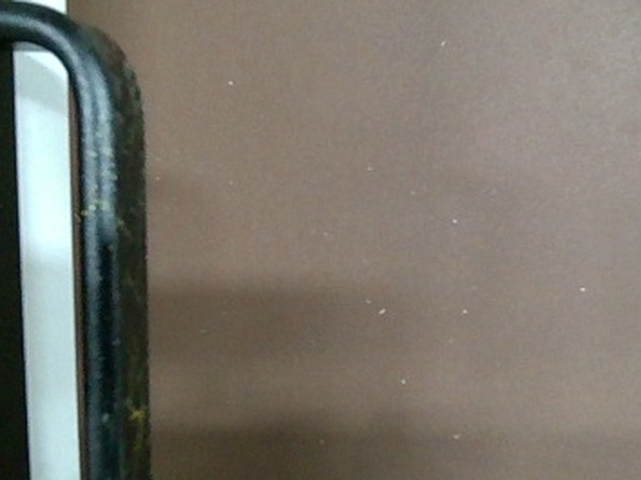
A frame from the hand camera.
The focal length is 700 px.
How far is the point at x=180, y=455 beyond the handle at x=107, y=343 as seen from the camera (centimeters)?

In this image, the point at x=180, y=455 is behind the handle at x=107, y=343 by roughly 17.7 cm.

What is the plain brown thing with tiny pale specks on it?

A flat surface, perhaps a tabletop or panel

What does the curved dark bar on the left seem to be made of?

Painted metal or hard plastic

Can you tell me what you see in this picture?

I see a plain brown surface dotted with small pale specks, with a scuffed black rounded bar, possibly a handle or frame, and a pale strip along the left edge.

